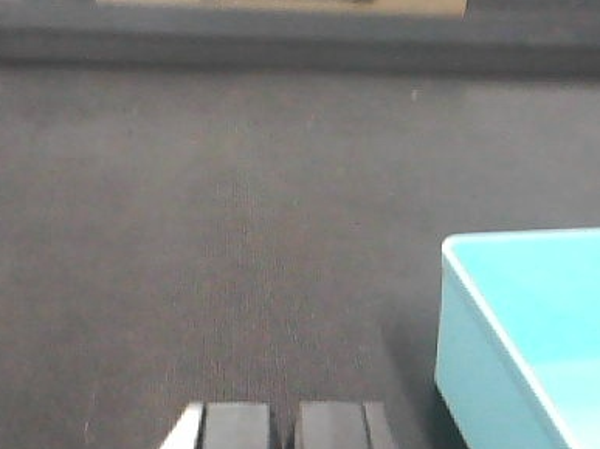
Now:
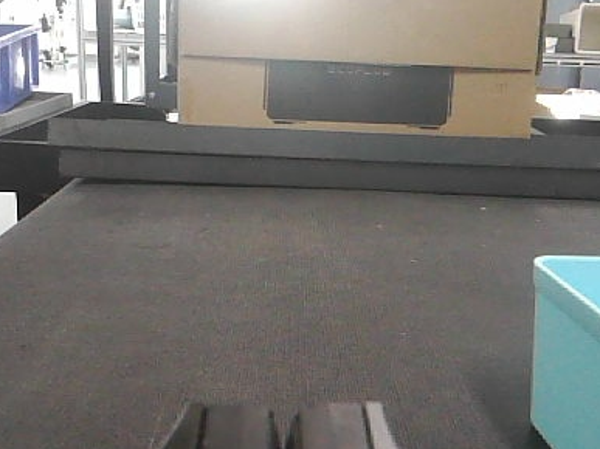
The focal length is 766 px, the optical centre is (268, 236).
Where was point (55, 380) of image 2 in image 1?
out of view
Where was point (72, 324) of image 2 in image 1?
[1, 274]
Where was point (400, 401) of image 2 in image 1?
[319, 360]
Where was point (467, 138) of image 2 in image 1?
[400, 18]
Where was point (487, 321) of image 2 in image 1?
[406, 252]
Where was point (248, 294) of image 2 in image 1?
[177, 226]
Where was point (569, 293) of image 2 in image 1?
[472, 299]
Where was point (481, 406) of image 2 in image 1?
[393, 362]
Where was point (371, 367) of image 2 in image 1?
[294, 318]
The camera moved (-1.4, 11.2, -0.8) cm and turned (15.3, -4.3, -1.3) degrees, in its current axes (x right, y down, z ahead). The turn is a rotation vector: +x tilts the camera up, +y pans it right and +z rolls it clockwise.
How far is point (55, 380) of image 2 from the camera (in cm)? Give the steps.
In image 1: out of view, so can't triangulate
Estimated depth: about 48.6 cm
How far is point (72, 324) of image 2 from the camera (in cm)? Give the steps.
In image 1: (1, 274)
Lens distortion: small
Corrected for the turn = (1, 274) rotated by (-15.3, 4.3, 1.3) degrees = (50, 478)
Parallax in y = 478 - 324 = 154 px
Pixels from centre = 478 - 236 = 242 px
Depth = (focal length * move down - pixels from centre * move ahead) / parallax = (766 * 11.2 - 242 * (-0.8)) / 154 = (8579.2 - (-193.6)) / 154 = 8772.8 / 154 = 57.0 cm
